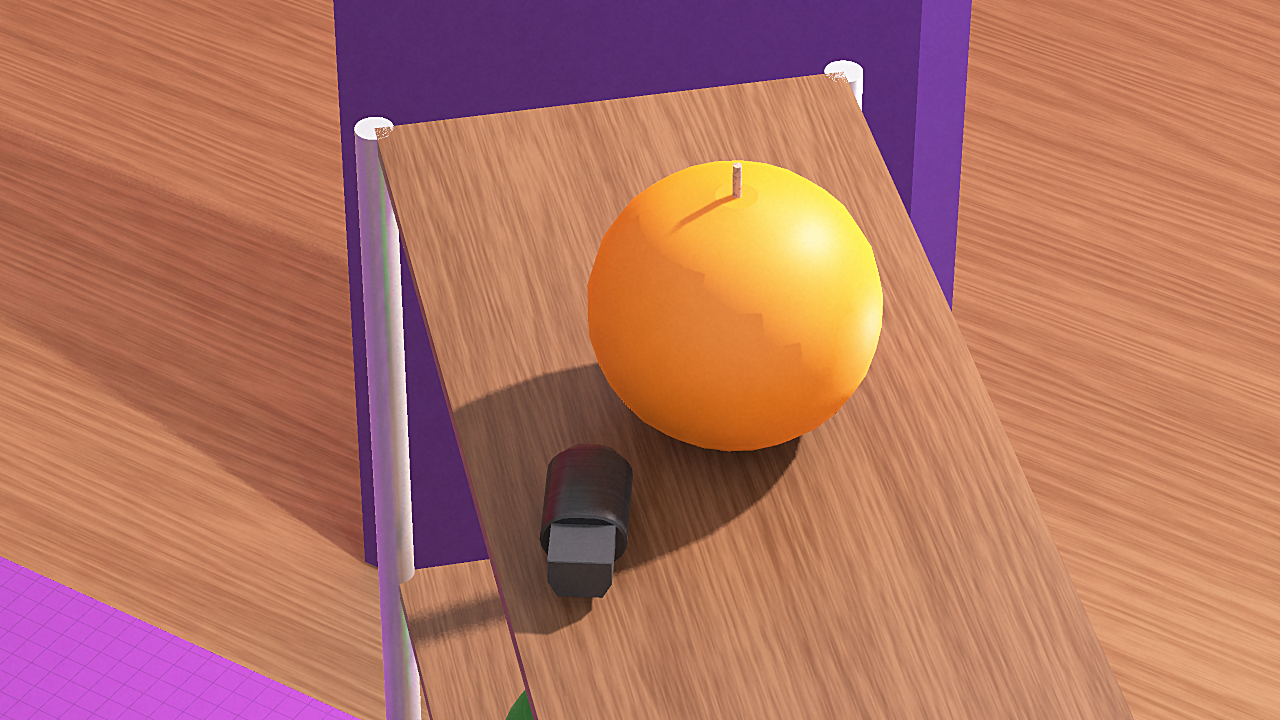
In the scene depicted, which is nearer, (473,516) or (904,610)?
(904,610)

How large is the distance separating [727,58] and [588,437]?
5.524 feet

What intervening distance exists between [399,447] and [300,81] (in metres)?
2.609

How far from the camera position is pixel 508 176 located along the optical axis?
1.196 m

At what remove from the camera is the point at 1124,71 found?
3884mm

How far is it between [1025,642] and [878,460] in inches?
3.24

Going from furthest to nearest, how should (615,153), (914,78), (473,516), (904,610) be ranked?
1. (473,516)
2. (914,78)
3. (615,153)
4. (904,610)

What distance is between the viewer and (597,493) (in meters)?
1.052

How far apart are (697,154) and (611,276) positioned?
149 mm

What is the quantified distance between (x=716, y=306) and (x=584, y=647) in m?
0.097

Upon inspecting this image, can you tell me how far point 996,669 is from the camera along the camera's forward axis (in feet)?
3.362

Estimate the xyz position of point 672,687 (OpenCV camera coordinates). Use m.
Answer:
(0.008, 0.085, 1.019)

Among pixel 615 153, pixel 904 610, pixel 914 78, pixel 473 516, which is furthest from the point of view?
pixel 473 516

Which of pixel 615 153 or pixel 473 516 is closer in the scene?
pixel 615 153

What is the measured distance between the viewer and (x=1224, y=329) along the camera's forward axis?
3561 millimetres

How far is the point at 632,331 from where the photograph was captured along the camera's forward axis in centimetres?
105.6

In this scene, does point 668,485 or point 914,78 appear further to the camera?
point 914,78

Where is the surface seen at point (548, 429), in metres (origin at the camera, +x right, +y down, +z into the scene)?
(-0.026, 0.020, 1.101)

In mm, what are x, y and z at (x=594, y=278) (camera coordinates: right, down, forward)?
(-12, -22, 1074)

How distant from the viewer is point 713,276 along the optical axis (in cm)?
104.5

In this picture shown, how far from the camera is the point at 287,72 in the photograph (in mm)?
3881

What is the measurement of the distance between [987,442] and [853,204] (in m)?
0.117

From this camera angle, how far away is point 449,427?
315.0cm
